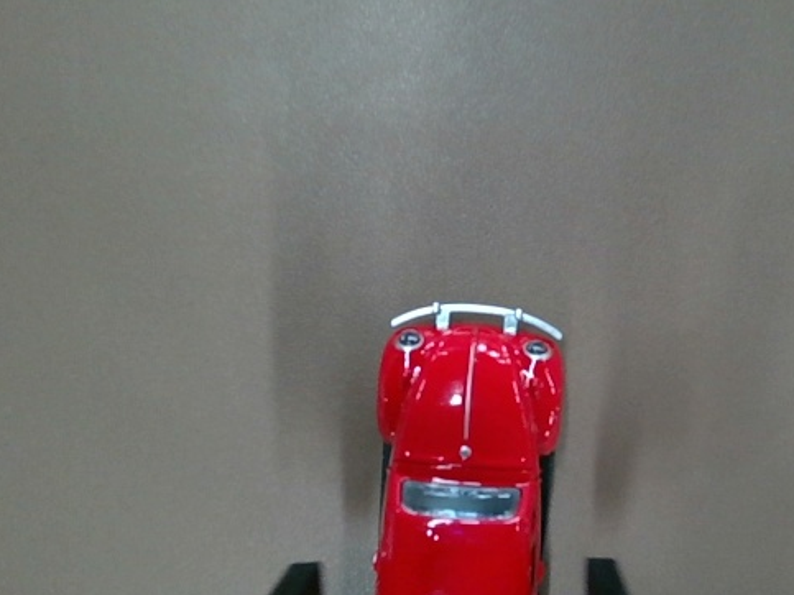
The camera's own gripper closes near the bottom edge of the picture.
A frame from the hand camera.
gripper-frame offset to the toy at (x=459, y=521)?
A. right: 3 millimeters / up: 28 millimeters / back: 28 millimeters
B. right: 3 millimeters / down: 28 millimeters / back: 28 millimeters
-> A. right: 3 millimeters / up: 28 millimeters / back: 28 millimeters
